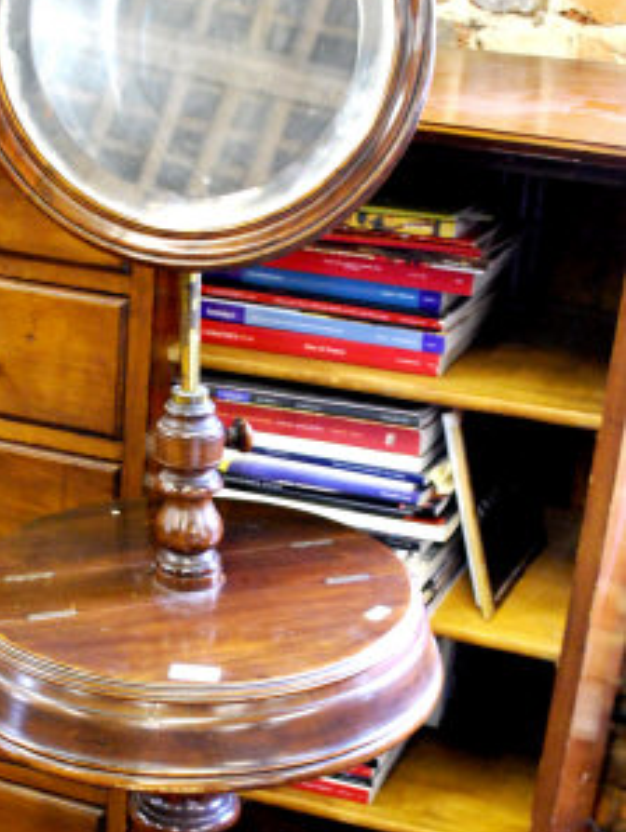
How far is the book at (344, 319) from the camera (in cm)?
203.7
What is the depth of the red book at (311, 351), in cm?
204.3
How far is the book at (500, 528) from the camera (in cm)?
217.6
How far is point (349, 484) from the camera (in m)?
2.09
